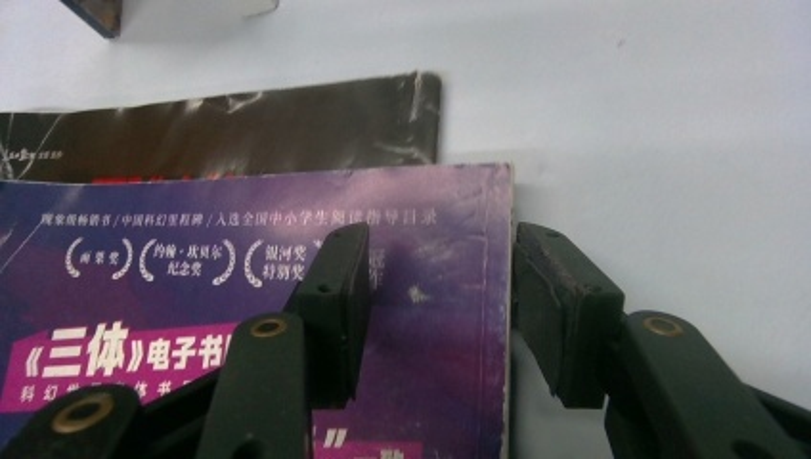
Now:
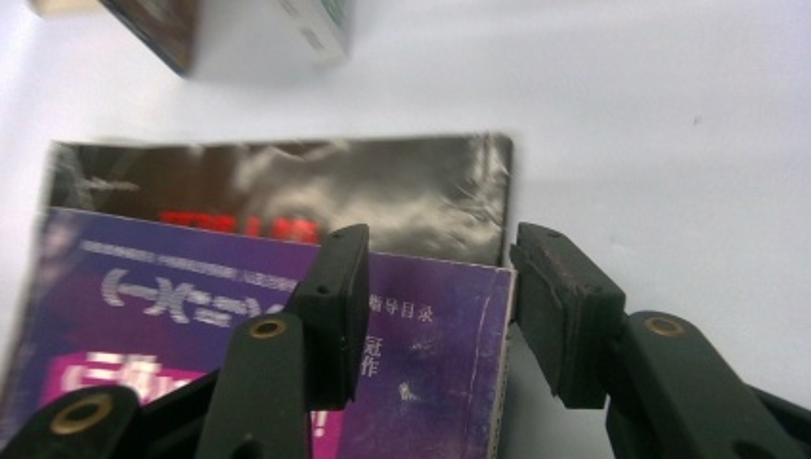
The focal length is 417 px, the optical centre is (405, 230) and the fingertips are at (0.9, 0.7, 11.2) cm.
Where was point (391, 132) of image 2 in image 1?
[322, 81]
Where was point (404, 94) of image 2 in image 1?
[334, 41]
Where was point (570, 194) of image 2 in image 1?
[499, 126]
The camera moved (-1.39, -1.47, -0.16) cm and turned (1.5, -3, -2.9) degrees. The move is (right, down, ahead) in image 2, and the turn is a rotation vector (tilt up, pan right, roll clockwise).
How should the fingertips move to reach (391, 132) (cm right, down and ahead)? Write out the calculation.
Match in image 1: (322, 81)
Lens distortion: small
Corrected for the turn = (322, 81) rotated by (-1.5, 3, 2.9) degrees = (352, 91)
Shift in y = 91 - 132 = -41 px
Pixels from centre = 91 - 230 = -139 px
Depth = (focal length * move down - pixels from centre * move ahead) / shift = (417 * (-1.47) - (-139) * (-0.16)) / (-41) = (-612.99 - 22.24) / (-41) = -635.23 / (-41) = 15.5 cm
Right of the camera = (x - centre x) * depth / focal length = (391 - 405) * 15.5 / 417 = -0.5 cm
Down from the camera = (y - centre y) * depth / focal length = (132 - 230) * 15.5 / 417 = -3.6 cm
From the fingertips = (right, down, depth) - fingertips = (-0.5, -3.6, 15.5) - (0.9, 0.7, 11.2) = (-1.4, -4.3, 4.3) cm
Between the fingers? no
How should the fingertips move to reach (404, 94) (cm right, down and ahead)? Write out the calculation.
Match in image 1: (334, 41)
Lens distortion: small
Corrected for the turn = (334, 41) rotated by (-1.5, 3, 2.9) degrees = (366, 53)
Shift in y = 53 - 94 = -41 px
Pixels from centre = 53 - 230 = -177 px
Depth = (focal length * move down - pixels from centre * move ahead) / shift = (417 * (-1.47) - (-177) * (-0.16)) / (-41) = (-612.99 - 28.32) / (-41) = -641.31 / (-41) = 15.6 cm
Right of the camera = (x - centre x) * depth / focal length = (404 - 405) * 15.6 / 417 = 0.0 cm
Down from the camera = (y - centre y) * depth / focal length = (94 - 230) * 15.6 / 417 = -5.1 cm
From the fingertips = (right, down, depth) - fingertips = (0.0, -5.1, 15.6) - (0.9, 0.7, 11.2) = (-0.9, -5.8, 4.4) cm
Between the fingers? no
